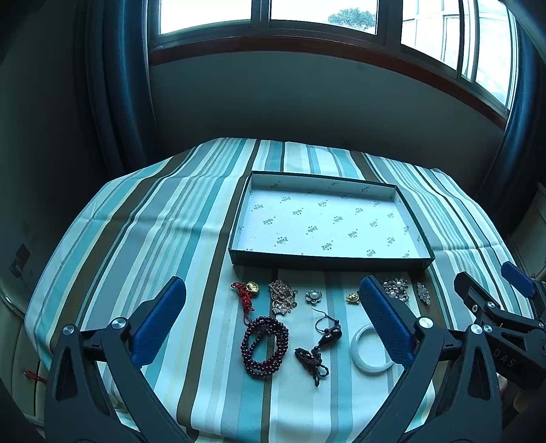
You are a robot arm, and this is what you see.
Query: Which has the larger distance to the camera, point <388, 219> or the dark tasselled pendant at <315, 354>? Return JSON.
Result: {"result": "point <388, 219>"}
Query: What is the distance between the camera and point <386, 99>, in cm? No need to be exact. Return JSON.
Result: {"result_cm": 70}
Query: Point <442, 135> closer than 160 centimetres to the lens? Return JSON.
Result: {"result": true}
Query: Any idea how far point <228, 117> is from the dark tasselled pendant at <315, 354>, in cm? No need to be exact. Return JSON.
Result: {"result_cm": 90}
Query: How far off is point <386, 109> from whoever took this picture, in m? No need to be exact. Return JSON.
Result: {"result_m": 0.72}
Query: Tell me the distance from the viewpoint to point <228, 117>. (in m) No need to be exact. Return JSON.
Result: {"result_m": 0.83}
